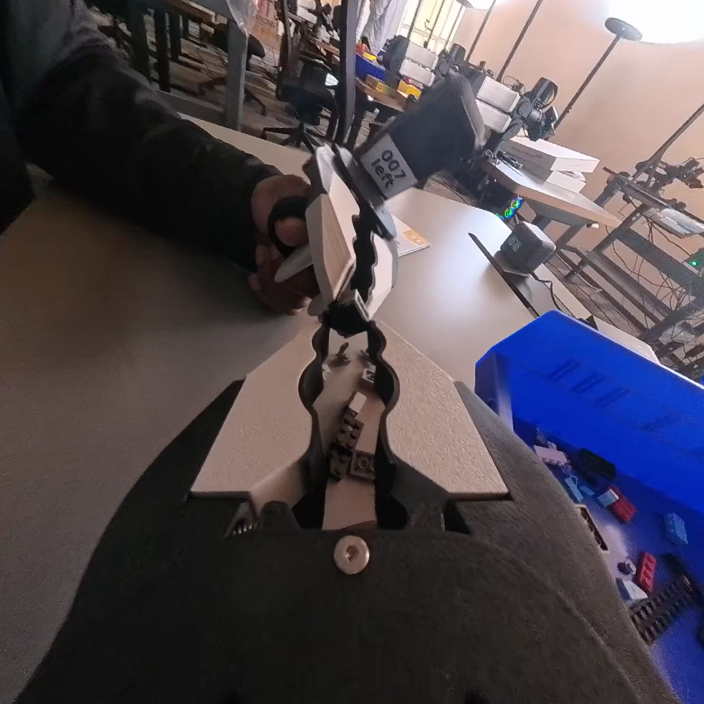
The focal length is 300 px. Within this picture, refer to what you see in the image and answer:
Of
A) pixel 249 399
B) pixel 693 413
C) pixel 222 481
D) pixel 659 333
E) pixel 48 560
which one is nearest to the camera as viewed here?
pixel 222 481

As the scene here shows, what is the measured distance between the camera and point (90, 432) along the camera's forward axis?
161 millimetres

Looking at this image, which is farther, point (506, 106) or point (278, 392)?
point (506, 106)

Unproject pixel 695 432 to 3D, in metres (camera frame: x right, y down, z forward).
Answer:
(0.282, 0.066, 0.243)

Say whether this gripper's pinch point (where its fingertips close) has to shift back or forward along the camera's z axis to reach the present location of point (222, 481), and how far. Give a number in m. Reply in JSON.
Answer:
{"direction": "back", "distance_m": 0.087}

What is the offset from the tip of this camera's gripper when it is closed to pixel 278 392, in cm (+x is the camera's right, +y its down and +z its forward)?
(-2.1, 2.7, -6.3)

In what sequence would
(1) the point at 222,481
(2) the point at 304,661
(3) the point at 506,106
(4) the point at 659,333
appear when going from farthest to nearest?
(4) the point at 659,333
(3) the point at 506,106
(1) the point at 222,481
(2) the point at 304,661

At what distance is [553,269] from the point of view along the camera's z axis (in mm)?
3170

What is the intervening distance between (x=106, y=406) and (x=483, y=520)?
20.2cm

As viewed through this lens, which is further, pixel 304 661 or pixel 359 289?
pixel 359 289

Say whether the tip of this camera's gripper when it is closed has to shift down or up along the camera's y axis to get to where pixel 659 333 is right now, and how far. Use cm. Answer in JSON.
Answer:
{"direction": "up", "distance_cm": 11.9}

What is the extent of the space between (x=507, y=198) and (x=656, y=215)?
1.93 metres

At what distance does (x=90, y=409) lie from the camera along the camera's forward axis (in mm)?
168

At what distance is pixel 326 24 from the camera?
2880mm

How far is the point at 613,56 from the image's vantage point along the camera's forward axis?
9.689 ft

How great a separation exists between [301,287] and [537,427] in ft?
0.83

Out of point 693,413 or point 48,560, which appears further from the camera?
point 693,413

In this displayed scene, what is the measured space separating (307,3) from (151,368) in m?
4.62

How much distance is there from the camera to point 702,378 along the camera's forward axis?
1.90 metres

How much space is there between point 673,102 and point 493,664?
14.582 feet

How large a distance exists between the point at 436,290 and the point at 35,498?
0.39 meters

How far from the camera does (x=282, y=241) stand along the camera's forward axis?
0.18 m

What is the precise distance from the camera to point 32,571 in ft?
0.40

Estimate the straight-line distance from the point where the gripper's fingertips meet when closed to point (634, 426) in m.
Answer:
0.28

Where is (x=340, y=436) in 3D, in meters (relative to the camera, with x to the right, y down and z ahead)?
(-0.007, 0.056, 0.194)

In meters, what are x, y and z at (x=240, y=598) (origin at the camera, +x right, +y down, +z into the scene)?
(-0.017, 0.038, 0.045)

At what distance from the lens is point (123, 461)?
157 mm
